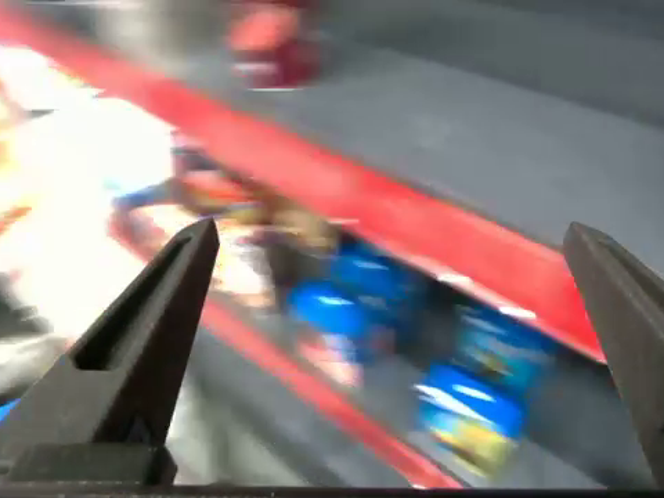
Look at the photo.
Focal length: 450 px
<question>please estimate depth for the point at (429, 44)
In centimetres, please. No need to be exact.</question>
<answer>about 38 centimetres</answer>
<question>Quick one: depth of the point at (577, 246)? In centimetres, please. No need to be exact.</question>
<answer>about 11 centimetres</answer>
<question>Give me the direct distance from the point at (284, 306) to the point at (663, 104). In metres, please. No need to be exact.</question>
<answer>about 0.51 metres</answer>
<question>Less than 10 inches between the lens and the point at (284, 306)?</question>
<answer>no</answer>
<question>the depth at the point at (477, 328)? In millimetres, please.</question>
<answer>about 524 millimetres</answer>
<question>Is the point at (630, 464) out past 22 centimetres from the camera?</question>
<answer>yes</answer>
